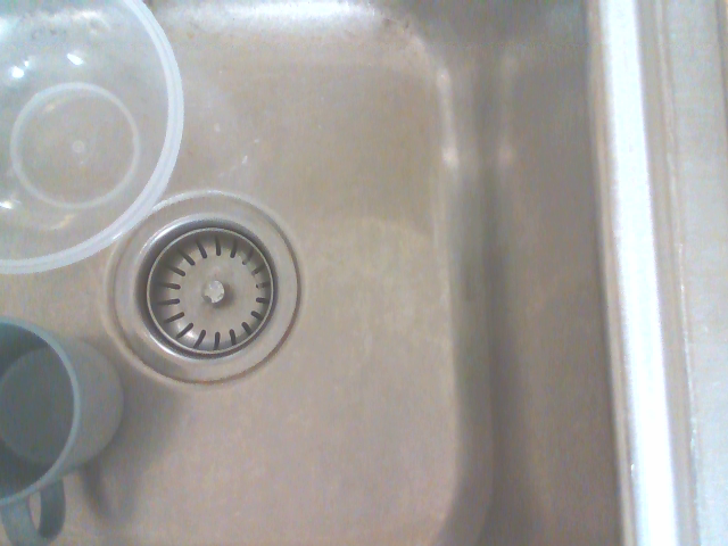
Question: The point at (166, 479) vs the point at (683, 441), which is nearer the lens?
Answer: the point at (683, 441)

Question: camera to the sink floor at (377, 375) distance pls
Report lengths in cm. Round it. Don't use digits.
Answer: thirty-nine centimetres

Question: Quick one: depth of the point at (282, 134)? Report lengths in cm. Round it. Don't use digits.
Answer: forty-one centimetres

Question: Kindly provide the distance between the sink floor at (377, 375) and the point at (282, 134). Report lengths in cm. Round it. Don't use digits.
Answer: fifteen centimetres

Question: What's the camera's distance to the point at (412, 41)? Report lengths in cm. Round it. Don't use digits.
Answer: forty centimetres

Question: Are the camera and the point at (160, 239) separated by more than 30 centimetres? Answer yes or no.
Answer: yes

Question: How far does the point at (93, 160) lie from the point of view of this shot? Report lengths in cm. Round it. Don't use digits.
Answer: forty centimetres

